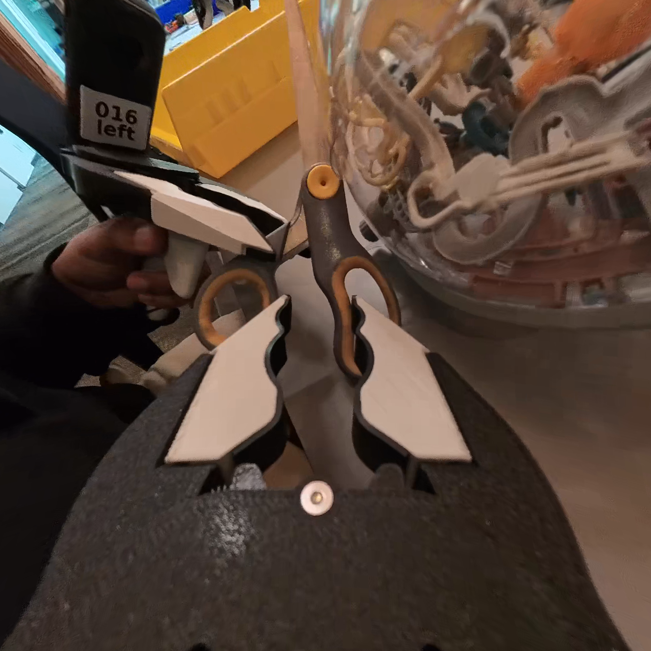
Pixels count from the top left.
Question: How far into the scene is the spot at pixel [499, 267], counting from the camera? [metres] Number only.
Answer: 0.091

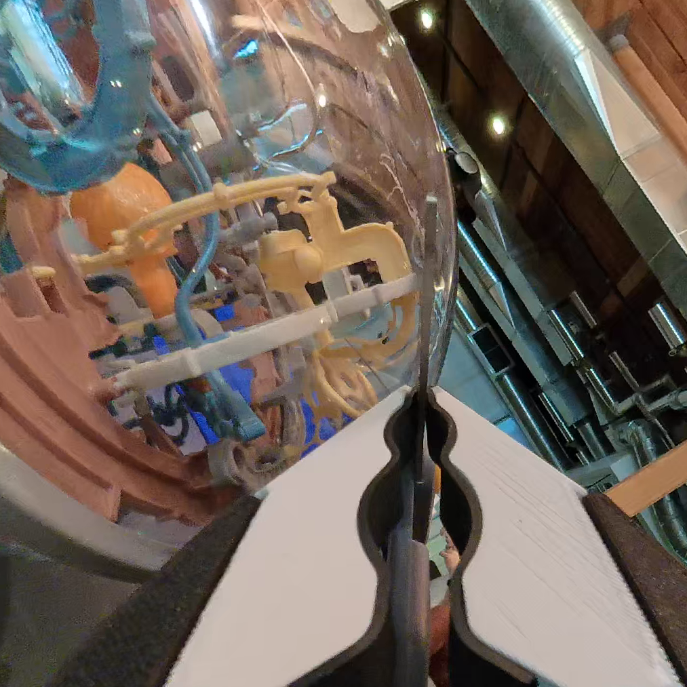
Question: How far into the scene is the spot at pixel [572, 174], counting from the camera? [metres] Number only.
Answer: 4.197

